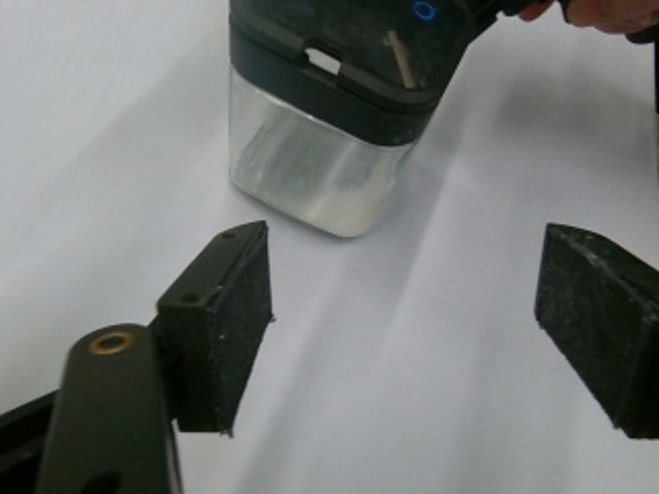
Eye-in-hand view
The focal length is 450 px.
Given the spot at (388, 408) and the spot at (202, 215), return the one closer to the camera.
spot at (388, 408)
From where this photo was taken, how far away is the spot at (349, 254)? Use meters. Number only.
0.202
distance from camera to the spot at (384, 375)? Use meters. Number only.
0.178
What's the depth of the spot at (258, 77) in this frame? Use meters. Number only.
0.142
